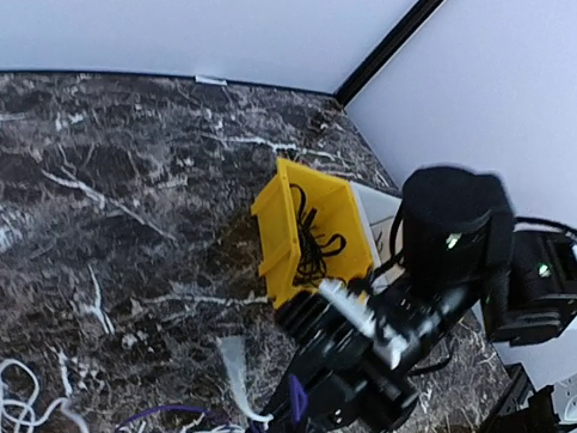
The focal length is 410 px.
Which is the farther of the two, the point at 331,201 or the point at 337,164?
the point at 337,164

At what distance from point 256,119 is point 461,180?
0.475 m

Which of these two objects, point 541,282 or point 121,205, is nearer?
point 541,282

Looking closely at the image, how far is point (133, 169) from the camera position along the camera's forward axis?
1.524ft

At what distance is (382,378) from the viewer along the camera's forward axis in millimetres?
227

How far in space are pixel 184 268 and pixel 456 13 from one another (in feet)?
2.400

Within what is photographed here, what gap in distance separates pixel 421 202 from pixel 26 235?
0.350 metres

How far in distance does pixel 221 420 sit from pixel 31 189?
30.2 centimetres

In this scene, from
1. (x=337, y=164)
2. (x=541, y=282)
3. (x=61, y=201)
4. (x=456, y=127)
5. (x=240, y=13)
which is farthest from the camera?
(x=456, y=127)

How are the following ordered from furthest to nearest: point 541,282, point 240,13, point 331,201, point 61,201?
point 240,13 > point 331,201 > point 61,201 > point 541,282

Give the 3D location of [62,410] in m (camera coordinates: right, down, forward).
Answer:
(-0.187, 0.159, 0.276)

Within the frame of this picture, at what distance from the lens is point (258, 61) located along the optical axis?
28.34 inches

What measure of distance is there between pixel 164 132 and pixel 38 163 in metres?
0.184

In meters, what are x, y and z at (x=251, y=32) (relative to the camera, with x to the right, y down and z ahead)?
(-0.063, -0.311, 0.647)

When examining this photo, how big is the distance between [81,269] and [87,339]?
7.0cm

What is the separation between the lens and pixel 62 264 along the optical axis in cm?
35.0

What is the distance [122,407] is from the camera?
30.8 cm

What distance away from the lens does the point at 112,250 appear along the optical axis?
1.282 ft

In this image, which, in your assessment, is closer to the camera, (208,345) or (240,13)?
(208,345)

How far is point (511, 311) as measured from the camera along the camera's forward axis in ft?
0.829

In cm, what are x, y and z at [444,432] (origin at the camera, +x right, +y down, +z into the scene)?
(22.3, 30.5, 49.8)

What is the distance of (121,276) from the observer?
0.380m

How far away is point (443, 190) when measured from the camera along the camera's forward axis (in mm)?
239
